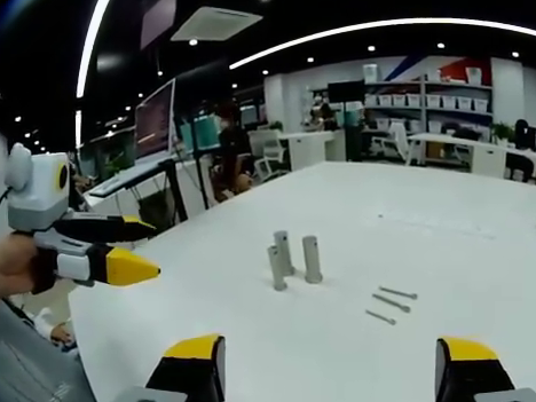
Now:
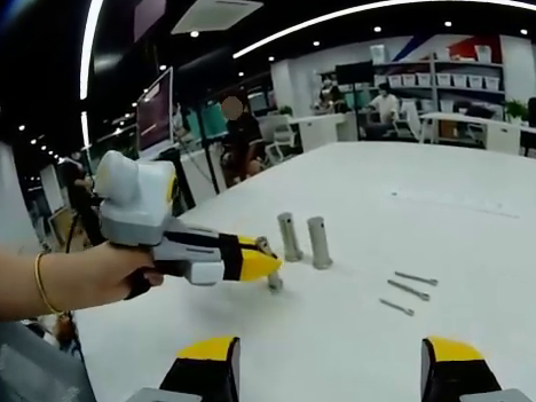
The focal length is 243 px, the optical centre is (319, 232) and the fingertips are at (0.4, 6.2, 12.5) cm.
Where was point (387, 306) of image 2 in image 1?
[372, 317]
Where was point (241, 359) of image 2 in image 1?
[226, 358]
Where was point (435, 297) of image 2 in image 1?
[415, 309]
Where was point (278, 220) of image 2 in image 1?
[275, 237]
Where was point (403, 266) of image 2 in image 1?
[387, 281]
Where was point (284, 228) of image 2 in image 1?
[280, 245]
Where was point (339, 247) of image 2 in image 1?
[330, 263]
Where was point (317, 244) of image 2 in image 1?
[310, 260]
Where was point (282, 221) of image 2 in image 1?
[278, 238]
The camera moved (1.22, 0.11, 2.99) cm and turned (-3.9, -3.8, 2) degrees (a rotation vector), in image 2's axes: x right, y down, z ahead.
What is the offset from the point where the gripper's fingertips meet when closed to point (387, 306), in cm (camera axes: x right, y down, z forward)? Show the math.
Match in image 1: (372, 317)
Lens distortion: small
With the camera's turn undone = (372, 317) rotated by (3.9, 3.8, -2) degrees = (391, 298)
Disparity in y = 298 − 306 = -8 px, too small to triangulate
Estimated depth ≈ 23.3 cm
Right of the camera ≈ 6.9 cm
Down from the camera ≈ 7.6 cm
Offset = (right, down, depth) − fingertips = (6.9, 7.6, 23.3) − (0.4, 6.2, 12.5) = (6.5, 1.4, 10.8) cm
Would closing now pinch that exact spot? no
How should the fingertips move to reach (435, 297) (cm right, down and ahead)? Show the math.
Match in image 1: (415, 309)
Lens distortion: too large to triangulate
Estimated depth ≈ 22.9 cm
Right of the camera ≈ 12.3 cm
Down from the camera ≈ 6.8 cm
Offset = (right, down, depth) − fingertips = (12.3, 6.8, 22.9) − (0.4, 6.2, 12.5) = (11.9, 0.6, 10.4) cm
Would closing now pinch that exact spot? no
